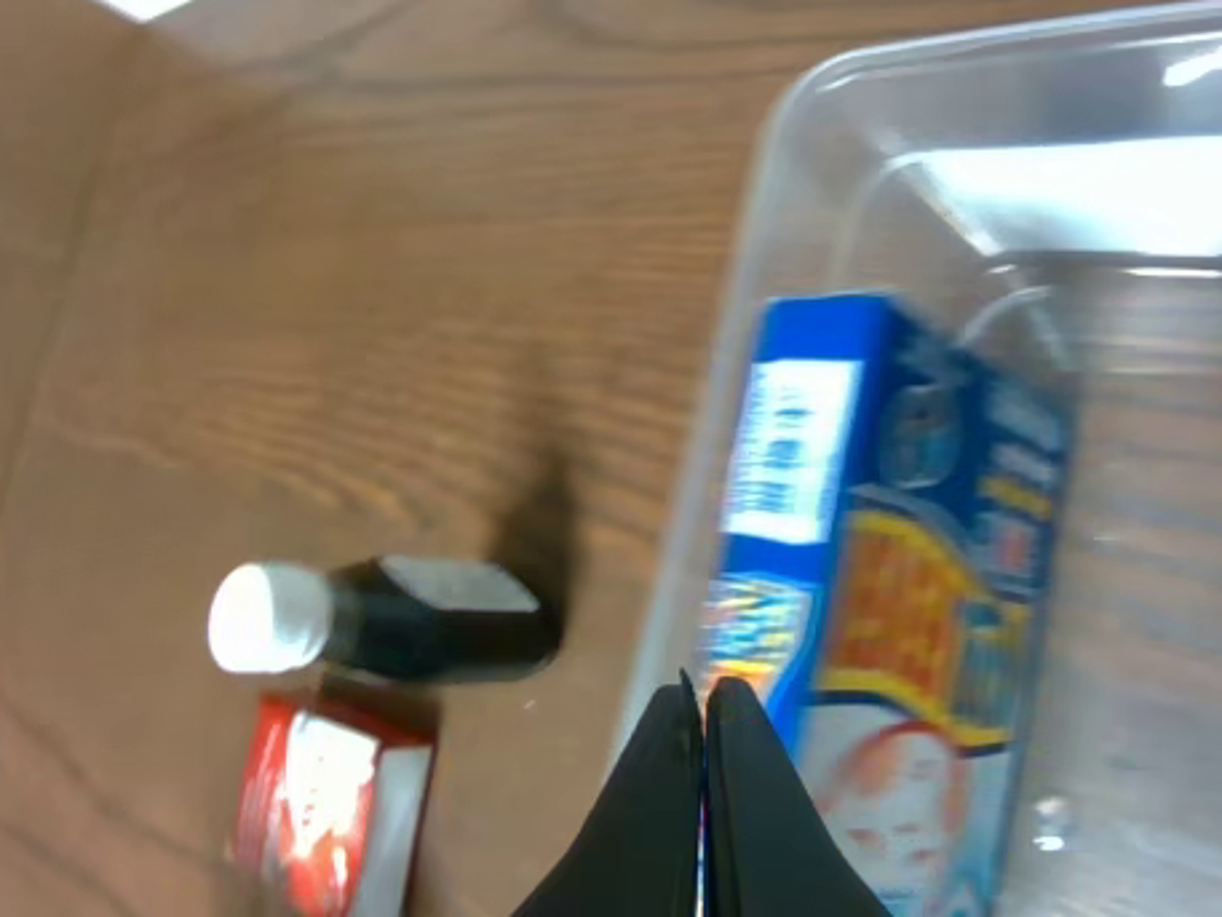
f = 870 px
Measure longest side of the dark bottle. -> 11.2 cm
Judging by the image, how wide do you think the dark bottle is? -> 3.8 cm
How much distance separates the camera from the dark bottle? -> 26.8 cm
